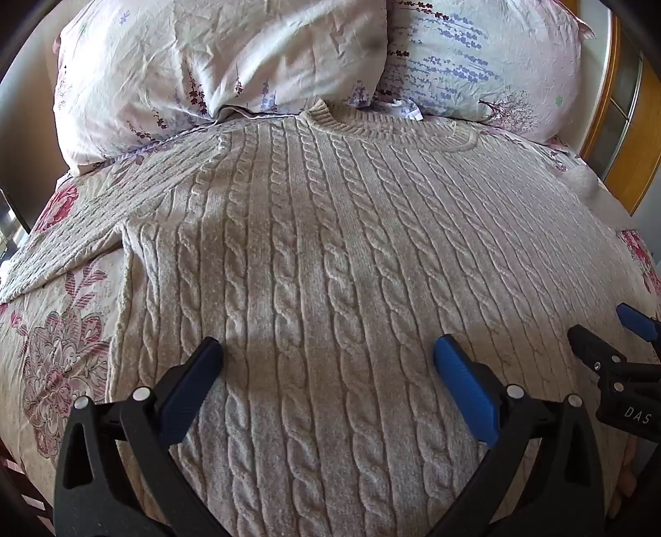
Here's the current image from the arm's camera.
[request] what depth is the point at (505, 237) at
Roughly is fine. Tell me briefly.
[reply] Somewhere near 16 cm.
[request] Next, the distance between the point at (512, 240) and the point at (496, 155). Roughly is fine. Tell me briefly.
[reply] Looks like 17 cm.
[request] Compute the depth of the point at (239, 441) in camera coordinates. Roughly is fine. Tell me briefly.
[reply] Roughly 8 cm from the viewpoint.
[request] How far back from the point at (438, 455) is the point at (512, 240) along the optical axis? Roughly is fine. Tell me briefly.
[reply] Something like 8 cm.
